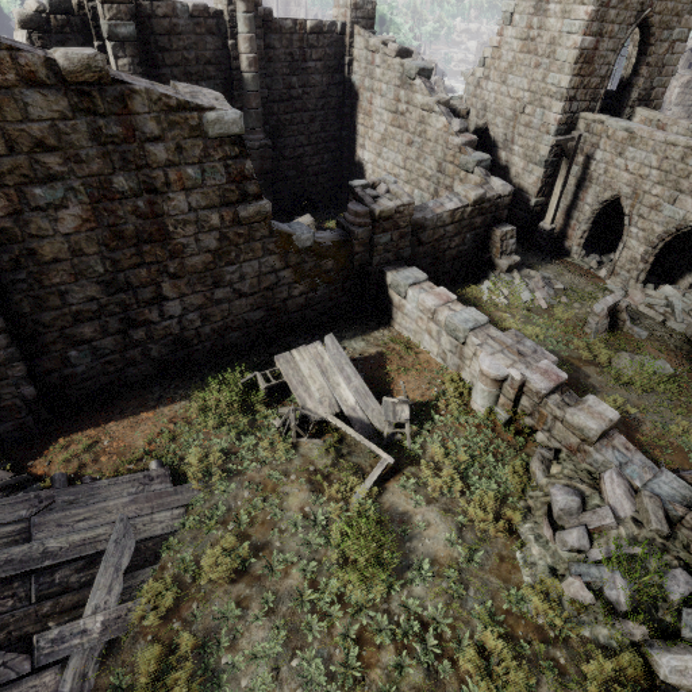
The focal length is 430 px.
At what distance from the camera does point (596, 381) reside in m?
10.6

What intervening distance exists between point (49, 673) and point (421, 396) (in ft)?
24.7

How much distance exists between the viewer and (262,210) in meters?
9.65

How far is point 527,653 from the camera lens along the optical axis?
6158 mm

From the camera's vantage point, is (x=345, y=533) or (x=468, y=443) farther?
(x=468, y=443)

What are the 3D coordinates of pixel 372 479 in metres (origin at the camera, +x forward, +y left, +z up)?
(8.20, -0.52, -2.44)

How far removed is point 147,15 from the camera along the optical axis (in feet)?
45.6

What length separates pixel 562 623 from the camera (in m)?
6.27

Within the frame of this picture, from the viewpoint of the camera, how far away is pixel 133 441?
939 cm

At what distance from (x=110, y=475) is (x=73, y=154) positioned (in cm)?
576

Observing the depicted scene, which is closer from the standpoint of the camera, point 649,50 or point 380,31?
point 649,50

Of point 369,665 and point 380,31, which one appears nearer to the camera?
point 369,665

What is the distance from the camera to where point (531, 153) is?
16.9 metres

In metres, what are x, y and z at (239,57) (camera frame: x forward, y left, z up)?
(15.57, 3.89, 10.70)

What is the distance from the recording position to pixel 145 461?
8.97 meters

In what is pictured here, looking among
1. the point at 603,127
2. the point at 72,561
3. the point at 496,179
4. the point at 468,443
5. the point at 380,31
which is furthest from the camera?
the point at 380,31

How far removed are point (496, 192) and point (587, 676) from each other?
40.5 ft

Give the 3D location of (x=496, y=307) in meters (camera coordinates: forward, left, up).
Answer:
(13.42, -4.85, 1.25)

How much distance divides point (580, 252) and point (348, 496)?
50.0 feet

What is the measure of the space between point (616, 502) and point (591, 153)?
14045 millimetres

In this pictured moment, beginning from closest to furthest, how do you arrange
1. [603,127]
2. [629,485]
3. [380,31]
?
[629,485] → [603,127] → [380,31]

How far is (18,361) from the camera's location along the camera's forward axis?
8.52 meters

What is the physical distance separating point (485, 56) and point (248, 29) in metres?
10.1
